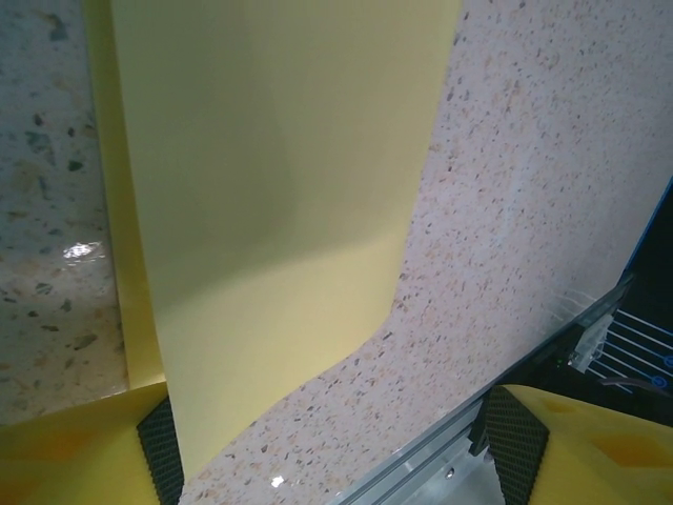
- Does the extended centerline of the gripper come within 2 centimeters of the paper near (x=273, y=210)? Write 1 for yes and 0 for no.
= 0
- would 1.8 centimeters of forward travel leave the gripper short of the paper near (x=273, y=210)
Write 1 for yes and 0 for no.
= 1
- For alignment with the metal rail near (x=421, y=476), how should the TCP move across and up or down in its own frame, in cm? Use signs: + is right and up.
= [5.8, -20.5]
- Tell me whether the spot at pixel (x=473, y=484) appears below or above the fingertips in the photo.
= below
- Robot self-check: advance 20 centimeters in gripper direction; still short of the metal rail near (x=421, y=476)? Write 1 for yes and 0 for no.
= 0
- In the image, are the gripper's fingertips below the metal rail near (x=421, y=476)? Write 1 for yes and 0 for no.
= 0
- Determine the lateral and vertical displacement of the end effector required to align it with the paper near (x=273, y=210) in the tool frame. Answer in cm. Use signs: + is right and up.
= [-1.8, 3.5]
